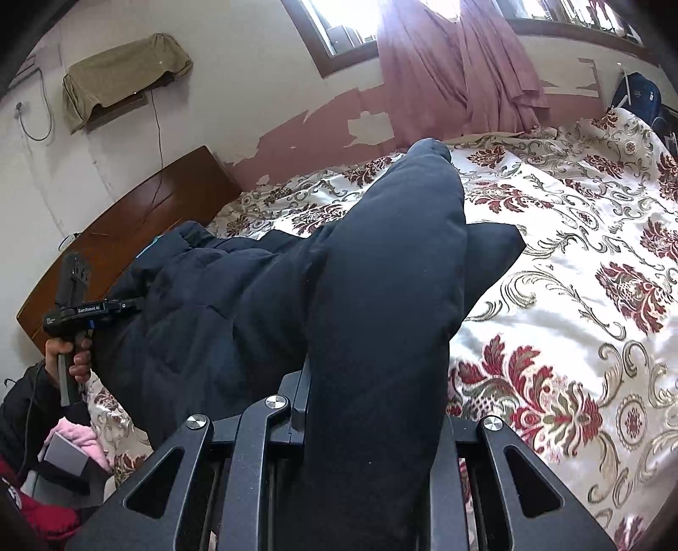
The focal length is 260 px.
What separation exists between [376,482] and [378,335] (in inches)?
1.93

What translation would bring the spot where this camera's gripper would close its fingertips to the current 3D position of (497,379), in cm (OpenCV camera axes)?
(13.7, 4.5, 6.0)

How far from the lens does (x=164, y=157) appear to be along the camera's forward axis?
110.2cm

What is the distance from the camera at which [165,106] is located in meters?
1.031

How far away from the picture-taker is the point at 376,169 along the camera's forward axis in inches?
31.18

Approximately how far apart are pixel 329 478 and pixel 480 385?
18.0 cm

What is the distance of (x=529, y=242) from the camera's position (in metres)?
0.273

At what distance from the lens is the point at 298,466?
70mm

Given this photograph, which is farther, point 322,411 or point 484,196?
point 484,196

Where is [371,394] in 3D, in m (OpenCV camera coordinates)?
(0.010, 0.034, 0.078)

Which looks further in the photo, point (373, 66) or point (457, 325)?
point (373, 66)

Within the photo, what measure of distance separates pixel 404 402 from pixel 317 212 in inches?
24.21

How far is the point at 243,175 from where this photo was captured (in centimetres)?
138.0

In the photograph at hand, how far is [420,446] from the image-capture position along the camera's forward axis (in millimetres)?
66

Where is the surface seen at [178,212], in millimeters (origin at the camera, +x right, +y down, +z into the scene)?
(-853, -391, 1144)

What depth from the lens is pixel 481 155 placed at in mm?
638

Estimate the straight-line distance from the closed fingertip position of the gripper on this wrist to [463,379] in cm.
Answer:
14.0

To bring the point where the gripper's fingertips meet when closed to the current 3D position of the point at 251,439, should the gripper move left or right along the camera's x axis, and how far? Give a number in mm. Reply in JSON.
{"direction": "left", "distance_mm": 26}

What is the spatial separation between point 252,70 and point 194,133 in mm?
588

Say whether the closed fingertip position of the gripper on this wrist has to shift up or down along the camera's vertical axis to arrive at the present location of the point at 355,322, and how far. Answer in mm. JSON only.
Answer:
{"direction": "up", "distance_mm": 24}

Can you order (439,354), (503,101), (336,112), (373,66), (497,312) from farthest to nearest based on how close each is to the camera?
(336,112), (373,66), (503,101), (497,312), (439,354)

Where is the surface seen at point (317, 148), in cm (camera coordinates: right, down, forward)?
(-11.0, -66.5, 113.3)

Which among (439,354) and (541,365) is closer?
(439,354)

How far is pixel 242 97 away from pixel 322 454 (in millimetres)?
1492

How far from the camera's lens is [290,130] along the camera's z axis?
110.3 cm

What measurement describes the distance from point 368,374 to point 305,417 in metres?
0.026

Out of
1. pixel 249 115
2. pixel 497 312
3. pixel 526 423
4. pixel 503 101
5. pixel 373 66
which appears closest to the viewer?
pixel 526 423
